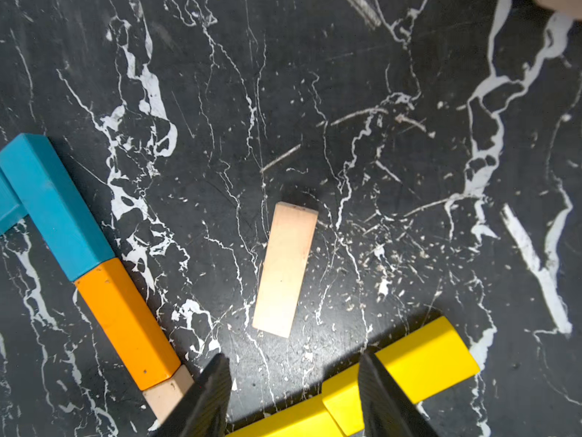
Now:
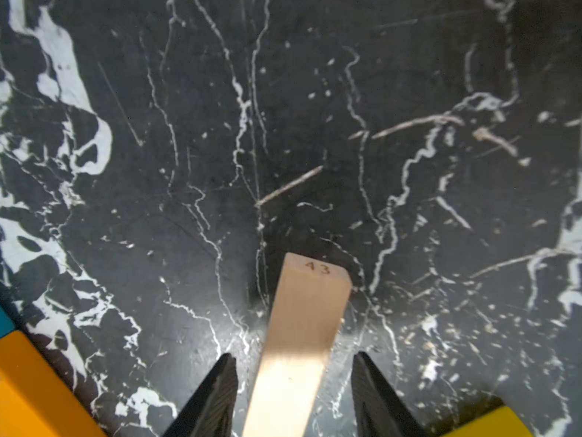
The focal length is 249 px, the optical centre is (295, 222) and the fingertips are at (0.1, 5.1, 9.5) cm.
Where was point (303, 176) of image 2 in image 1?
[289, 151]
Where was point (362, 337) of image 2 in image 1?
[333, 261]
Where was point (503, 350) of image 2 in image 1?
[435, 271]
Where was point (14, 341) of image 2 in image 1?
[115, 263]
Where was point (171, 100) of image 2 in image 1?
[211, 110]
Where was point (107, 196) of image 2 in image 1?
[173, 169]
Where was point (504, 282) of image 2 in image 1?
[429, 219]
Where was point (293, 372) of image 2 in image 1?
[283, 276]
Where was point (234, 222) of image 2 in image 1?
[247, 183]
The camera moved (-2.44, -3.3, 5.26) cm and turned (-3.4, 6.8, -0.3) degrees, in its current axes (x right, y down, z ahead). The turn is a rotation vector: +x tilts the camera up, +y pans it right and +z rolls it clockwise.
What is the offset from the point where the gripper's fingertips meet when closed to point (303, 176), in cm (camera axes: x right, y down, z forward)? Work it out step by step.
Match in image 1: (289, 151)
Lens distortion: small
Without the rotation = (289, 151) rotated by (3.4, -6.8, 0.3) degrees = (259, 134)
Parallax in x = 259 − 303 = -44 px
Pixels from centre = 259 − 295 = -36 px
Depth = (focal length × move right − pixels from centre × move ahead) ÷ parallax = (249 × (-2.44) − (-36) × 5.26) ÷ (-44) = (-607.56 − (-189.36)) ÷ (-44) = -418.2 ÷ (-44) = 9.5 cm
Right of the camera = (x − centre x) × depth ÷ focal length = (303 − 295) × 9.5 ÷ 249 = 0.3 cm
Down from the camera = (y − centre y) × depth ÷ focal length = (176 − 222) × 9.5 ÷ 249 = -1.8 cm
Offset = (right, down, depth) − fingertips = (0.3, -1.8, 9.5) − (0.1, 5.1, 9.5) = (0.2, -6.9, 0.0) cm
If I closed now, would that point be between the fingertips? no
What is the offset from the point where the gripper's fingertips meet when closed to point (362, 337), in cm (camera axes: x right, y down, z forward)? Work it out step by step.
Match in image 1: (333, 261)
Lens distortion: small
Without the rotation = (333, 261) rotated by (3.4, -6.8, 0.3) degrees = (303, 246)
Parallax in y = 246 − 337 = -91 px
Pixels from centre = 246 − 222 = 24 px
Depth = (focal length × move down − pixels from centre × move ahead) ÷ parallax = (249 × (-3.3) − 24 × 5.26) ÷ (-91) = (-821.7 − 126.24) ÷ (-91) = -947.94 ÷ (-91) = 10.4 cm
Right of the camera ≈ 2.8 cm
Down from the camera ≈ 4.5 cm
Offset = (right, down, depth) − fingertips = (2.8, 4.5, 10.4) − (0.1, 5.1, 9.5) = (2.7, -0.6, 0.9) cm
If I closed now, would that point be between the fingertips? maybe
